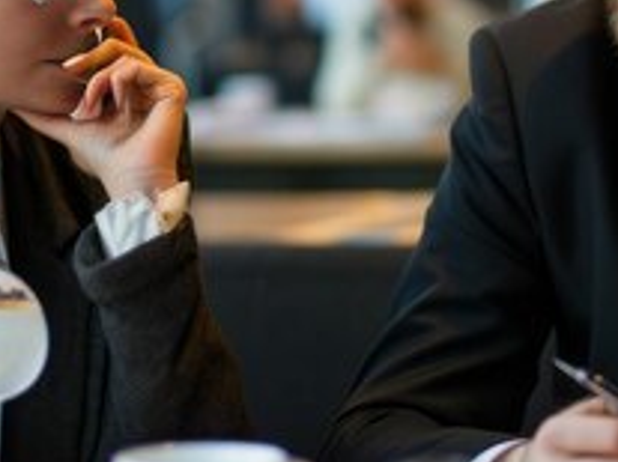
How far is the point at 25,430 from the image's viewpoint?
196 centimetres

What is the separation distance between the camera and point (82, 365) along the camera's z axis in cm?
199

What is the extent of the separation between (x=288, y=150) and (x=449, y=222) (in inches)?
156

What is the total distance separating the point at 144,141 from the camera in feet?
6.39

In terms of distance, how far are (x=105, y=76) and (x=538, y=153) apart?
430 millimetres

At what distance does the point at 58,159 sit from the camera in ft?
6.86

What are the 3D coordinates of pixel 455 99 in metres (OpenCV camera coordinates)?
(0.49, -0.44, 7.12)

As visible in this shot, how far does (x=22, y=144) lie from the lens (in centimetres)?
207

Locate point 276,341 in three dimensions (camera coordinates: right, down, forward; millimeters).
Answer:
(-38, 130, 2509)

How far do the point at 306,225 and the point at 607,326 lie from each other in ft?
6.28

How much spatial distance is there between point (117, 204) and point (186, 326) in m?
0.13

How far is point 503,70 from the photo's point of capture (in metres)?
2.10

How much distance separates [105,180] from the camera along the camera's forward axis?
1.94 meters

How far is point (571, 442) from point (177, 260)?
1.56 ft

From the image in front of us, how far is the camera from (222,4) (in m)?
11.4

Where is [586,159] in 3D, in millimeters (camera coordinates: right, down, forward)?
(268, -69, 2037)

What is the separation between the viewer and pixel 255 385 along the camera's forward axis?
2508mm
